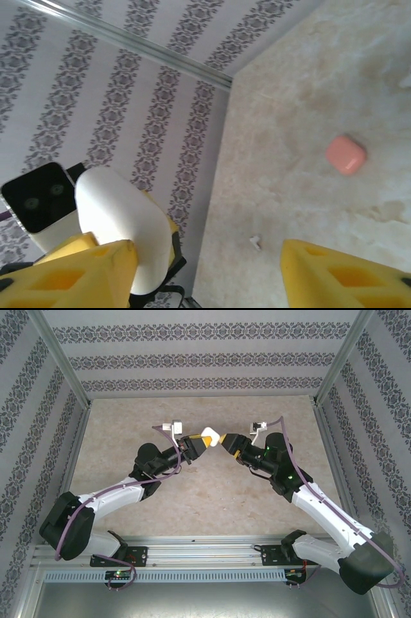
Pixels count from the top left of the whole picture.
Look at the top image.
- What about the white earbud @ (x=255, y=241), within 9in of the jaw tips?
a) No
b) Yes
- a) No
